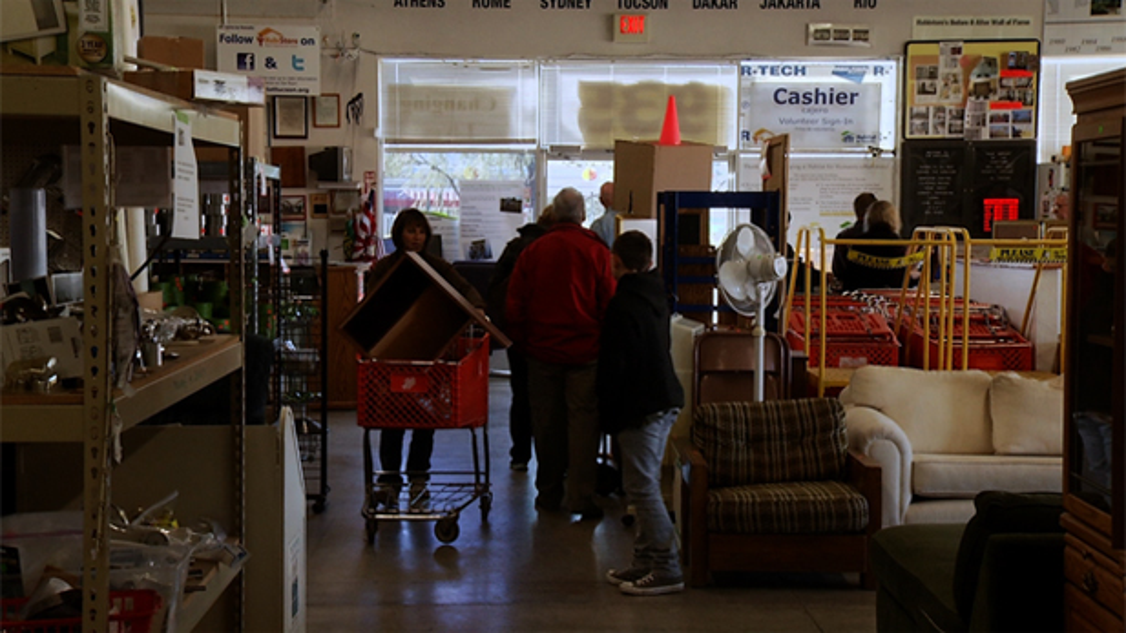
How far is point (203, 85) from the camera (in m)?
2.479
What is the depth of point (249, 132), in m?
5.490
